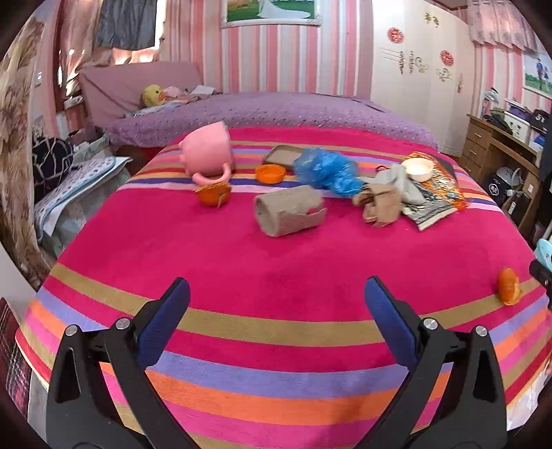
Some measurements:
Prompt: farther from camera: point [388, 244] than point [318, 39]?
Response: no

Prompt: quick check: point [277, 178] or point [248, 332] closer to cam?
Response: point [248, 332]

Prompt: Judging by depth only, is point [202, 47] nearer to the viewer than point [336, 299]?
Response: no

